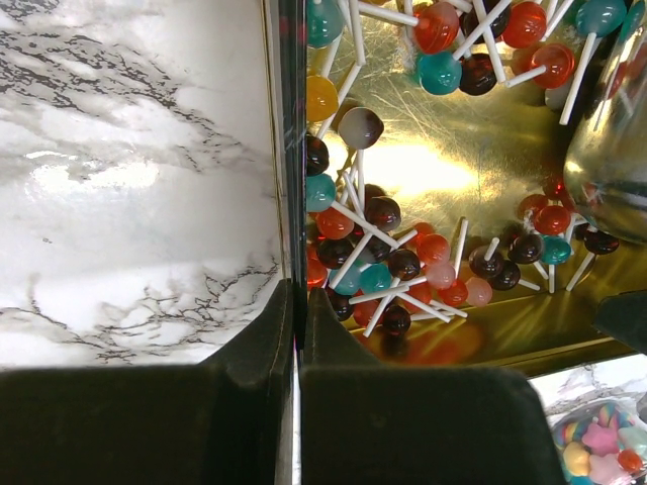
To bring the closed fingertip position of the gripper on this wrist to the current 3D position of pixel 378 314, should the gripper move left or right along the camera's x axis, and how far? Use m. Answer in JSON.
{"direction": "right", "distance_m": 0.029}

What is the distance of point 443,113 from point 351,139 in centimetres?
4.0

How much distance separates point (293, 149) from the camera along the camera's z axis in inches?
3.81

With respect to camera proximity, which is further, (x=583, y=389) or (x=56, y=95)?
(x=583, y=389)

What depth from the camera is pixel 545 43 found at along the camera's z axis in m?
0.142

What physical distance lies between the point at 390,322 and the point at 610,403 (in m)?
0.256

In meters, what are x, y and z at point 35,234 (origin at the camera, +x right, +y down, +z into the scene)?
(-0.104, -0.004, 0.140)

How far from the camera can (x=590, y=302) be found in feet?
0.661

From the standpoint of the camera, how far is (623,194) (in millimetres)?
133

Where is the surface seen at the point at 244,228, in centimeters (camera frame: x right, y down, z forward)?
(-3.3, -0.7, 15.9)

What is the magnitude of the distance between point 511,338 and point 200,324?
0.144m

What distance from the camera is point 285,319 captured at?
0.109 metres

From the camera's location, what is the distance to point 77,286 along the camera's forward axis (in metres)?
0.153

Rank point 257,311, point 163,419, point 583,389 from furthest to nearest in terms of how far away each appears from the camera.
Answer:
1. point 583,389
2. point 257,311
3. point 163,419

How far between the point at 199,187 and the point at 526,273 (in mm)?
163

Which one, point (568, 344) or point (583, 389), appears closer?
point (568, 344)

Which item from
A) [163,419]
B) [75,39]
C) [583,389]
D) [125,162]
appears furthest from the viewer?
[583,389]

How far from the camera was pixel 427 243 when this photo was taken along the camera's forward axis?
16.8 cm

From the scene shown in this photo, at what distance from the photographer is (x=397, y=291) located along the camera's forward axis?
0.558ft

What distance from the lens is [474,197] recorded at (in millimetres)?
171

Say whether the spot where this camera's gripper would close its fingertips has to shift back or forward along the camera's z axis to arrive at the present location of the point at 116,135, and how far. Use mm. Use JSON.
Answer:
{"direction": "back", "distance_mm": 19}

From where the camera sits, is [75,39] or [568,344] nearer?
[75,39]

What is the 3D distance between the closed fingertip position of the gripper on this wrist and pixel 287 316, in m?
0.037

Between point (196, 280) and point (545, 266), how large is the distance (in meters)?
0.170

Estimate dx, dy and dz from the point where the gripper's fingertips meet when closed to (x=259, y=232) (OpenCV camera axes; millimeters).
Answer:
(-21, -25, 12)

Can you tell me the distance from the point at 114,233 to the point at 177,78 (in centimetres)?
6.2

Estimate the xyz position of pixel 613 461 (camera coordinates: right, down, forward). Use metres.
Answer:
(0.206, 0.154, 0.282)
